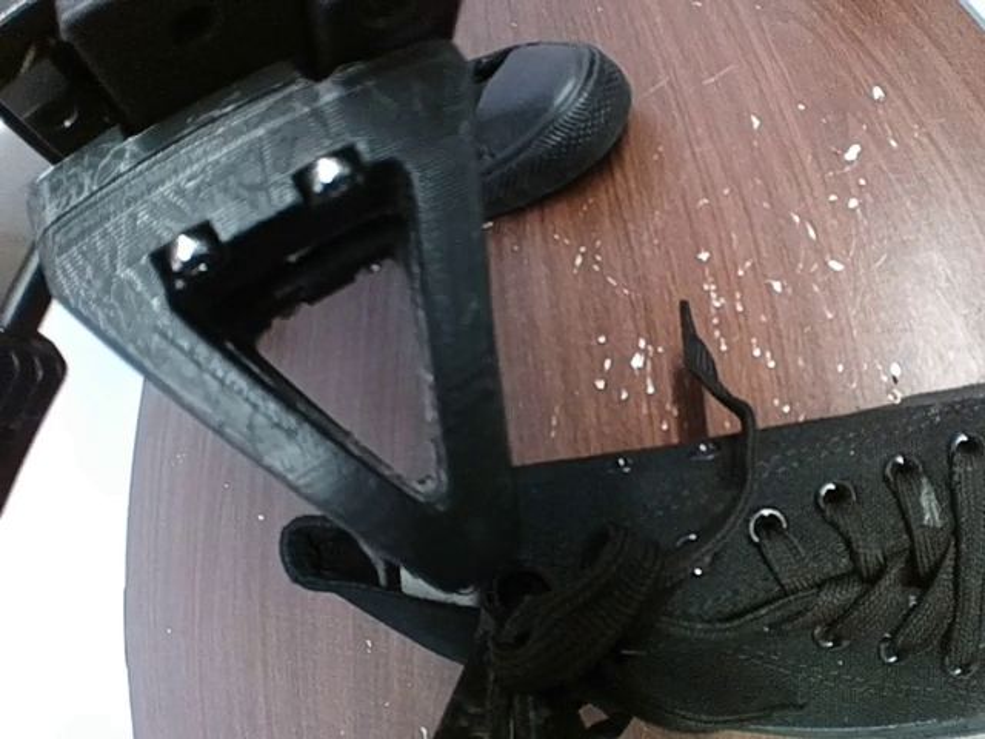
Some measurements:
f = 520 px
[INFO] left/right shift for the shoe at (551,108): 0.6 inches to the right
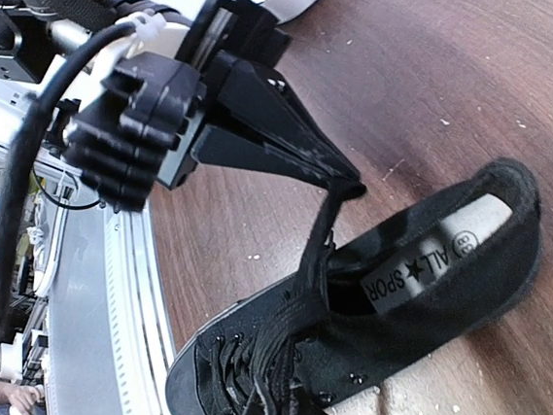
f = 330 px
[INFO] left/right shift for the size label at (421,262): 2.7 inches to the right
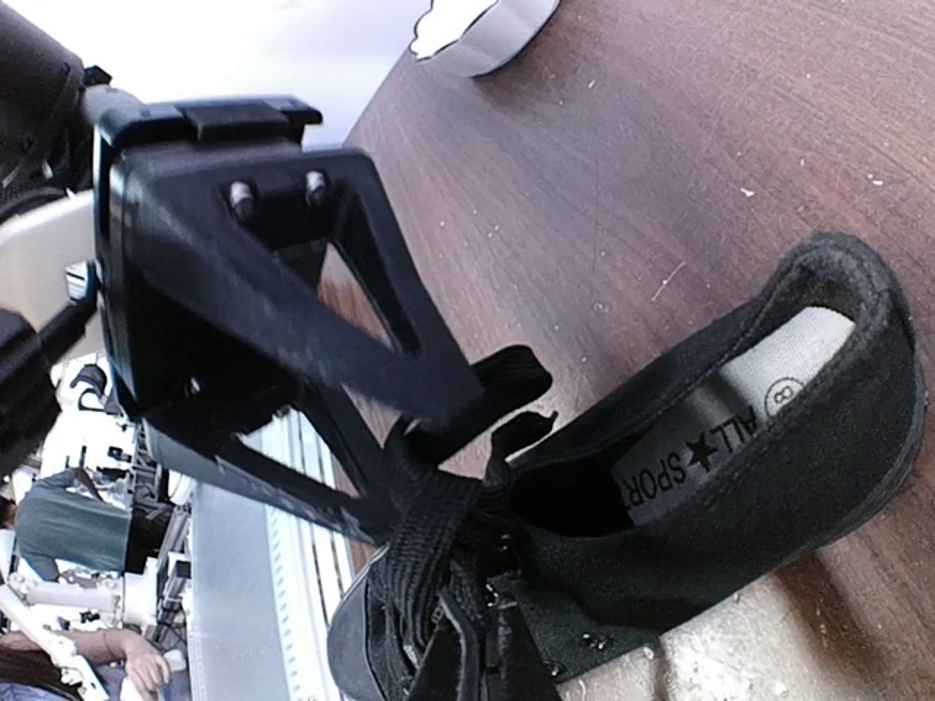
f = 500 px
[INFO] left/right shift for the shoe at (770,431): 1.9 inches to the right
